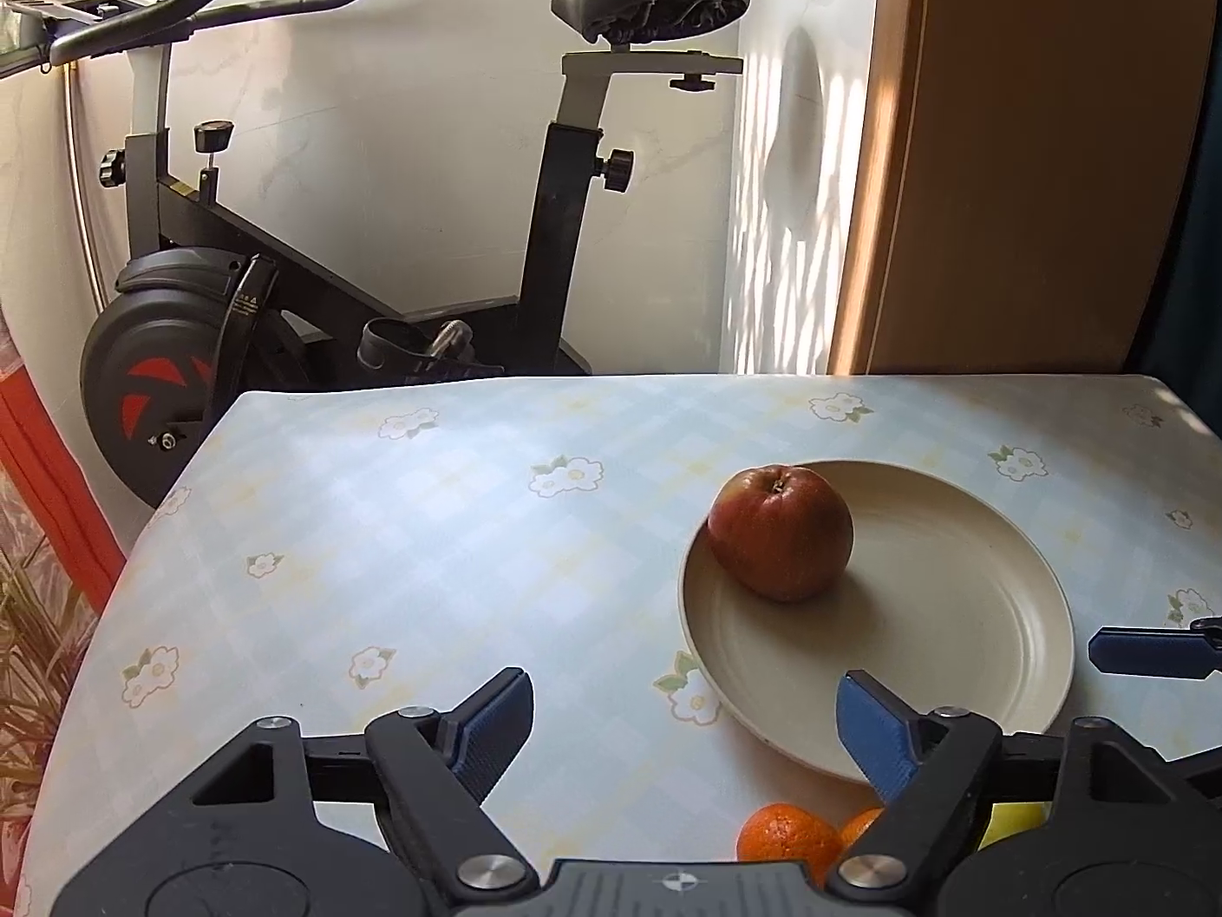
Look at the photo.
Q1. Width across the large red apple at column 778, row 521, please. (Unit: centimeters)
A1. 6.8

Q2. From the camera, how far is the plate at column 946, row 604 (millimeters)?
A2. 314

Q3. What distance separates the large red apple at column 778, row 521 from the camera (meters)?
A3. 0.285

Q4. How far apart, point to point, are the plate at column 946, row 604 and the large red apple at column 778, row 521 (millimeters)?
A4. 107

